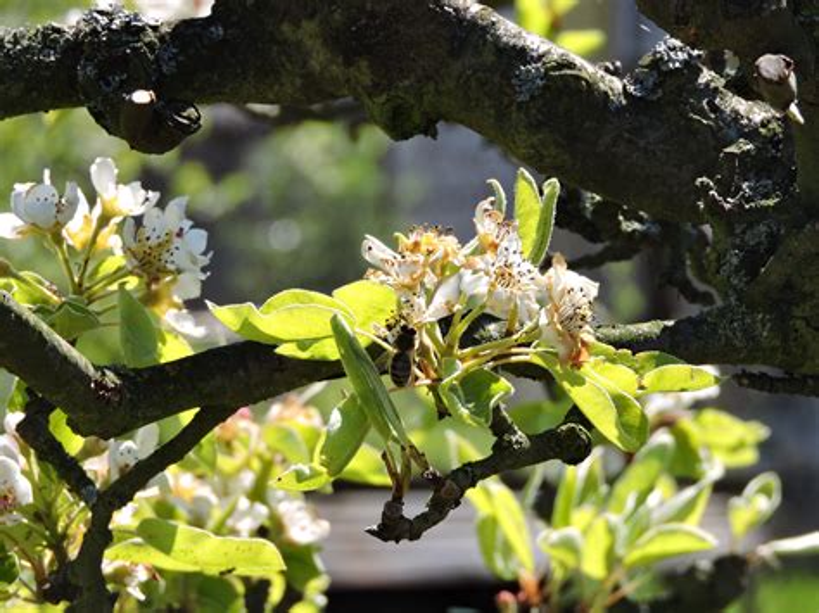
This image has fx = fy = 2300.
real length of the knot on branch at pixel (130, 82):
54 mm
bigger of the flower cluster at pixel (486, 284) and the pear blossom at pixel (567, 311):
The flower cluster
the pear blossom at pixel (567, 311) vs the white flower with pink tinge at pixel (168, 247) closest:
The pear blossom
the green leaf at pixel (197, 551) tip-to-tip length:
60 mm
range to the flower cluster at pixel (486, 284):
694 mm
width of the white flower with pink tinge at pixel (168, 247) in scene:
32 mm
